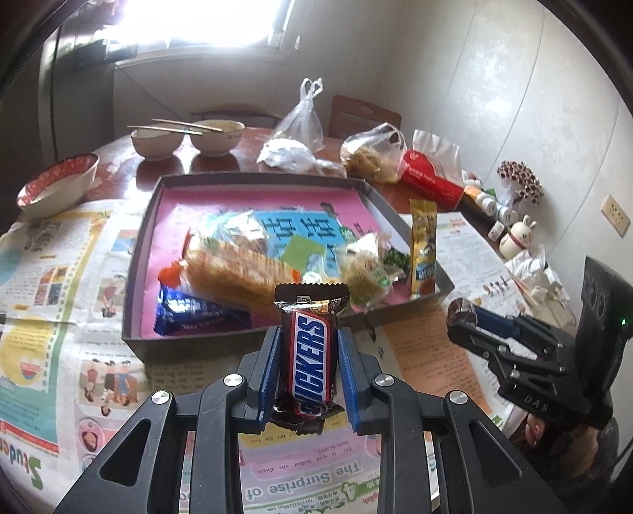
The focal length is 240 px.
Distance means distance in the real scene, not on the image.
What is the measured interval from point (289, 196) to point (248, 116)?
41.41 inches

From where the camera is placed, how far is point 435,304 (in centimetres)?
24.0

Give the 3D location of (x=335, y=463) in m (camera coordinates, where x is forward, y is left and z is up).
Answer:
(0.129, -0.016, -0.133)

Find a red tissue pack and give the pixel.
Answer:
(431,180)

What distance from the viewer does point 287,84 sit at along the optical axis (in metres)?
1.002

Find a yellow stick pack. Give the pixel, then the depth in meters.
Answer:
[422,253], 0.228 meters

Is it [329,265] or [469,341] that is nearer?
[469,341]

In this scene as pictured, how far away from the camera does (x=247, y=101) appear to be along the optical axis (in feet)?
3.314

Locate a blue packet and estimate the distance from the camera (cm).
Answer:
[190, 314], 15.0 cm

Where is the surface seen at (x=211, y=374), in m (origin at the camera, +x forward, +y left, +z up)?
(0.156, 0.073, -0.075)

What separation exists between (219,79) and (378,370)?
135.4 cm

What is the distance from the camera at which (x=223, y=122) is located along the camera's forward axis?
0.439 m

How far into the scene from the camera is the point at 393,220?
31.8 cm

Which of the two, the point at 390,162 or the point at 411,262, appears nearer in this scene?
the point at 411,262

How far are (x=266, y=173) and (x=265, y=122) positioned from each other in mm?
1037

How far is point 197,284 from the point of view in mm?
143

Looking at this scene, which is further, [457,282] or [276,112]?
[276,112]

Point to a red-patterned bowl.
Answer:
(59, 186)

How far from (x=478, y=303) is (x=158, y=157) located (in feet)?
1.947

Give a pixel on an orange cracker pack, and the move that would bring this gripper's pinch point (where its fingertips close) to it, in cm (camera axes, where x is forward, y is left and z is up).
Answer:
(237, 271), offset (2.6, 4.8, 3.5)

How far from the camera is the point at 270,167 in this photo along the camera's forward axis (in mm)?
426

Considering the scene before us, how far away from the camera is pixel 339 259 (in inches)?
7.58
